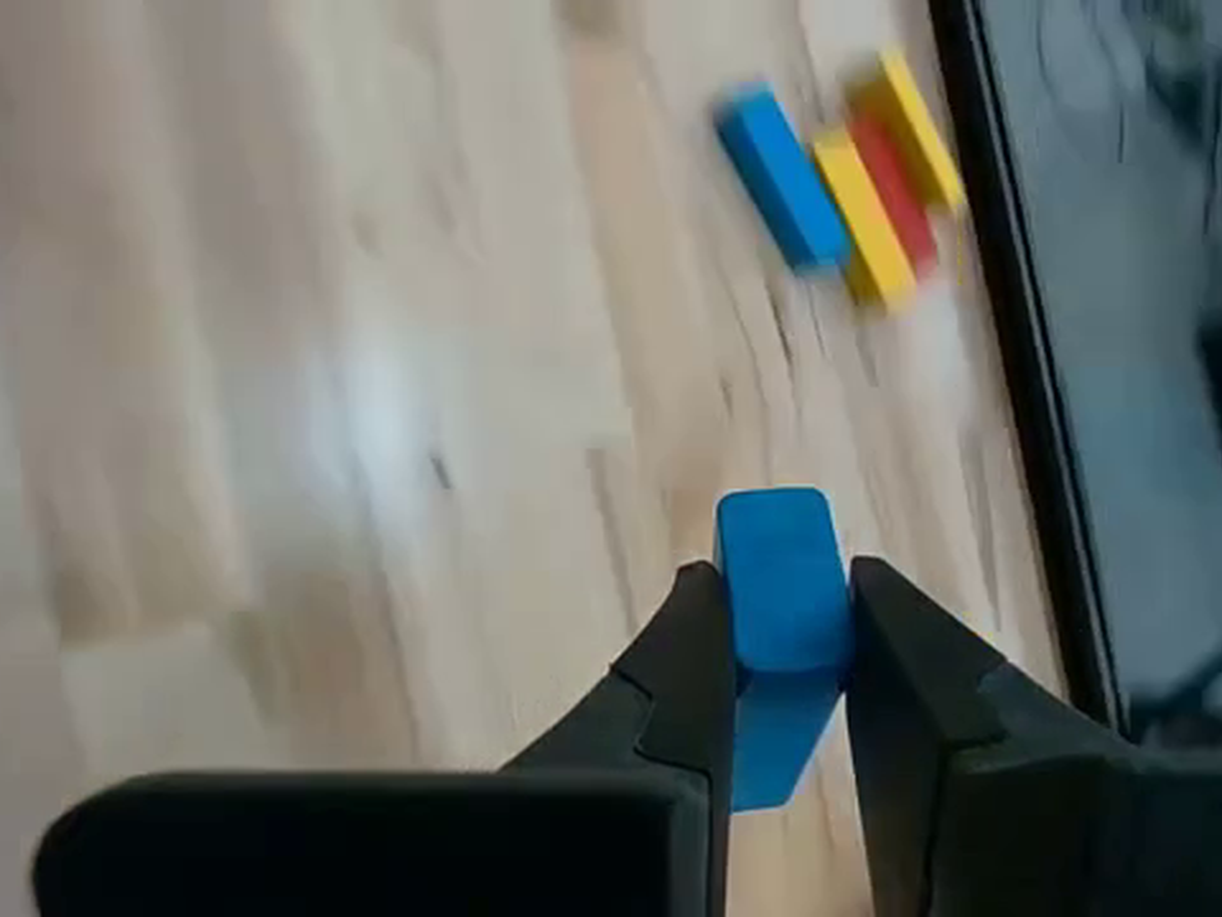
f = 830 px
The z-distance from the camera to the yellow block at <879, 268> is 0.370 metres.
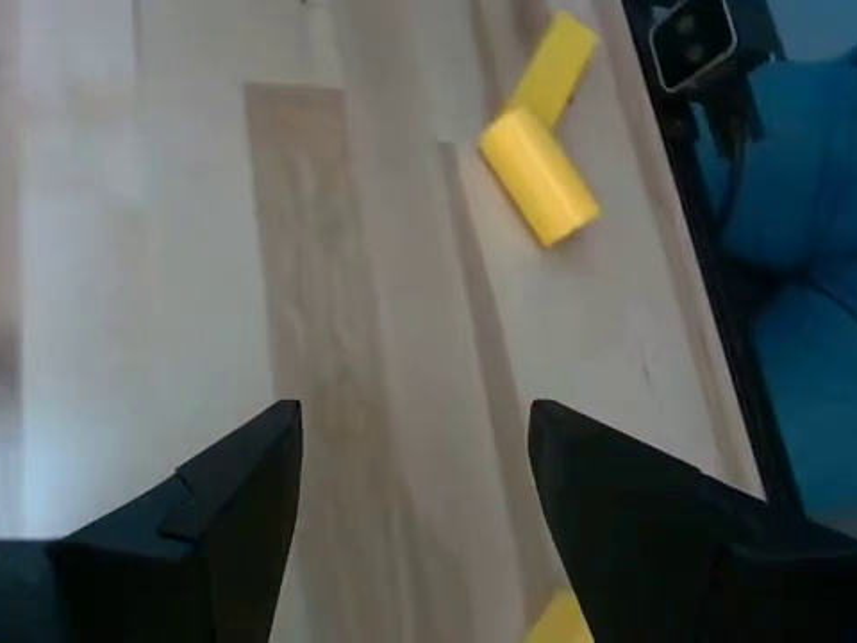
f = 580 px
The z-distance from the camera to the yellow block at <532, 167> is 0.256 metres.
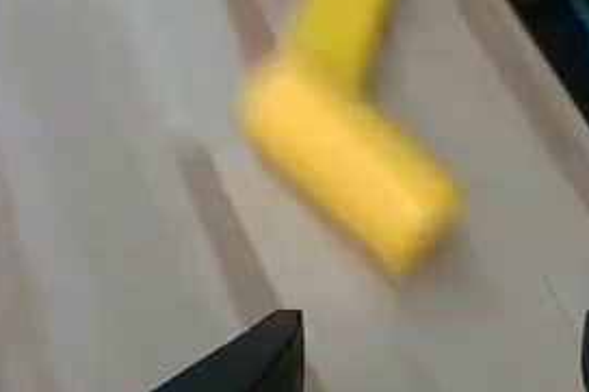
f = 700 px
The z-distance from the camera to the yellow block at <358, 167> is 0.179 metres.
